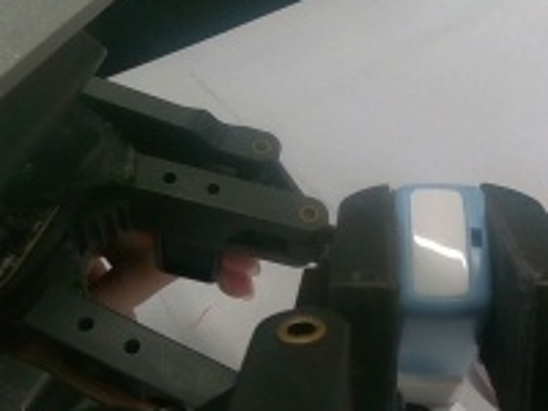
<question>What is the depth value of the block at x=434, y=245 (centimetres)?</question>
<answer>9 centimeters.</answer>
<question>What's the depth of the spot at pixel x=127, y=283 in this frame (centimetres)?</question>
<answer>18 centimeters.</answer>
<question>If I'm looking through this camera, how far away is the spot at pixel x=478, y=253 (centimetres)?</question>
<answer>9 centimeters.</answer>
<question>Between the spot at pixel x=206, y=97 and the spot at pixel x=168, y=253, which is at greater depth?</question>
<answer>The spot at pixel x=206, y=97.</answer>
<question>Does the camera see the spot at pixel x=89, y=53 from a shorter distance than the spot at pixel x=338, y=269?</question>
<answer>No.</answer>
